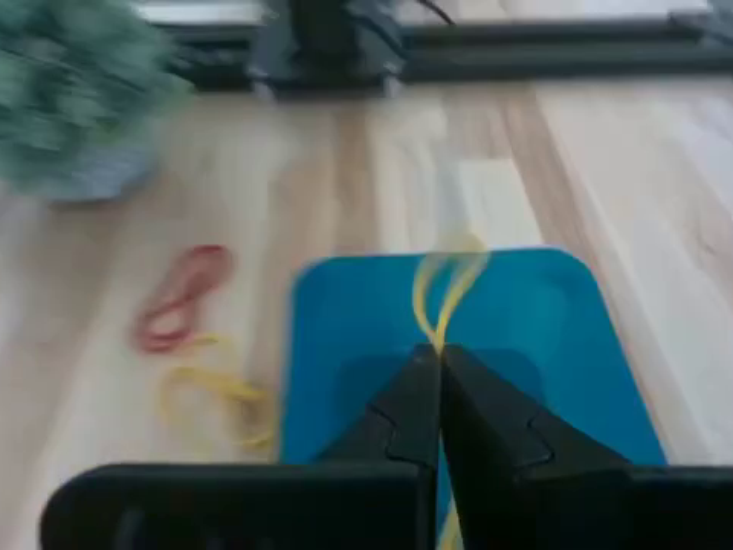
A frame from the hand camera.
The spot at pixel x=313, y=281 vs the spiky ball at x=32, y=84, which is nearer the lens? spot at pixel x=313, y=281
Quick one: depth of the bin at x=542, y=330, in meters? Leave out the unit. 0.237
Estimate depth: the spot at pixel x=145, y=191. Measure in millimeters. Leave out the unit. 348
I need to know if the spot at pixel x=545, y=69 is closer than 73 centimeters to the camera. Yes
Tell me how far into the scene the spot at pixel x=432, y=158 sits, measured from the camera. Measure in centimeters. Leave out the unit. 36.3
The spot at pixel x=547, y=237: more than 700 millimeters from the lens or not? No
